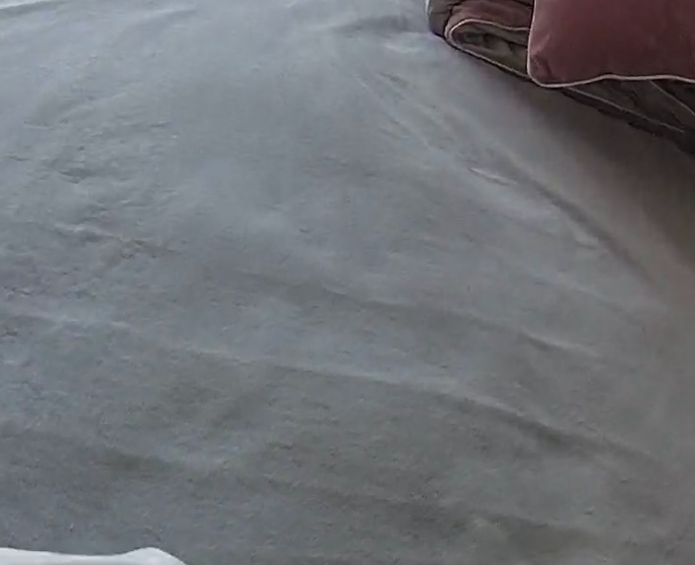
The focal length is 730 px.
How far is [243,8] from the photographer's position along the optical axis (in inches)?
24.86

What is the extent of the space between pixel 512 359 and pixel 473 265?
70mm

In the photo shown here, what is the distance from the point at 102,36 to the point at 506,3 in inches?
17.33

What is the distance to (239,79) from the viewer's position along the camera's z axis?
0.51 meters

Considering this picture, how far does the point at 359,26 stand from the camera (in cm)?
68.8

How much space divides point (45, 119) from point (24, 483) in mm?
247

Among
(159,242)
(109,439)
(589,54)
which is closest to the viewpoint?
(109,439)

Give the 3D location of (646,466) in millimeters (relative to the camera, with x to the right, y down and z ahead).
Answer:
(156, 85, 345)

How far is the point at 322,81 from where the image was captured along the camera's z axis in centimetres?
54.2

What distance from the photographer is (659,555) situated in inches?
12.00

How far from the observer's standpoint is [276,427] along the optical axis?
0.28m

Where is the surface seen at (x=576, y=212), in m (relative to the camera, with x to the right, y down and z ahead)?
(0.170, -0.056, 0.523)

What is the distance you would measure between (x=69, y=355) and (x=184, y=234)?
0.326 ft

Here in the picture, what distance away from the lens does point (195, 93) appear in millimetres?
468

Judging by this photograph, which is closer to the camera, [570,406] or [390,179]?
[570,406]

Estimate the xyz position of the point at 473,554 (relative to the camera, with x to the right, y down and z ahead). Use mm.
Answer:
(52, 102, 268)

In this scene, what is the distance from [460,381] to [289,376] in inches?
3.33

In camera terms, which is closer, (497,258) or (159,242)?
(159,242)

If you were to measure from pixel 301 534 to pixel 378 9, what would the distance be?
2.078ft

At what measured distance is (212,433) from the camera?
0.874ft

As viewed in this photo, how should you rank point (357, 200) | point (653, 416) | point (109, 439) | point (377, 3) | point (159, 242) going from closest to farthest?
1. point (109, 439)
2. point (159, 242)
3. point (653, 416)
4. point (357, 200)
5. point (377, 3)

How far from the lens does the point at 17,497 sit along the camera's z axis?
21.6cm
